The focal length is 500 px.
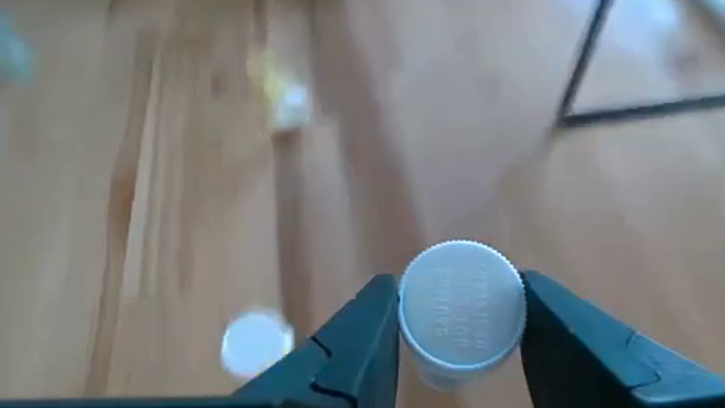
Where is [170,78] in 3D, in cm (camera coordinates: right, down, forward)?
(-14.5, -9.5, 39.6)

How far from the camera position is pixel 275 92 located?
0.38 meters

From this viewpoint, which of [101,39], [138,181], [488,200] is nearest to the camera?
[488,200]

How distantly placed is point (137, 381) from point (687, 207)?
13.49 inches

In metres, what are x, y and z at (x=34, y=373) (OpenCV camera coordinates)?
(-0.168, 0.087, 0.272)

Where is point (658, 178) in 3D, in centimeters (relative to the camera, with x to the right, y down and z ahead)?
(20.2, -1.7, 31.9)

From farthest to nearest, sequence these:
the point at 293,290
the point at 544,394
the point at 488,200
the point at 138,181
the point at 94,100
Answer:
1. the point at 94,100
2. the point at 138,181
3. the point at 488,200
4. the point at 293,290
5. the point at 544,394

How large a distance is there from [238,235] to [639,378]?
0.28 m

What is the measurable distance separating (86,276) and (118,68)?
0.18m

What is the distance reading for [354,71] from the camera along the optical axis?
39.2 centimetres

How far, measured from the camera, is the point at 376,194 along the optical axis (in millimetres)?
324

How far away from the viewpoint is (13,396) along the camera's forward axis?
26.6 centimetres

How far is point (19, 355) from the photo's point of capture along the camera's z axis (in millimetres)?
278

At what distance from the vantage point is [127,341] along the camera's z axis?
0.28 meters

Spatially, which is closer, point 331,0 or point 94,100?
point 94,100

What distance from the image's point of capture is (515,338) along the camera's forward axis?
0.09m

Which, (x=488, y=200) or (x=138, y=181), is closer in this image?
(x=488, y=200)

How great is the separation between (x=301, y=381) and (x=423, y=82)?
1.131ft

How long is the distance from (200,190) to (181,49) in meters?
0.15

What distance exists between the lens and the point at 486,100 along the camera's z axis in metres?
0.37

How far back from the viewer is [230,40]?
16.53 inches

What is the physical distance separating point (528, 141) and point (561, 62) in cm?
9.4

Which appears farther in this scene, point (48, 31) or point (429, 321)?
point (48, 31)
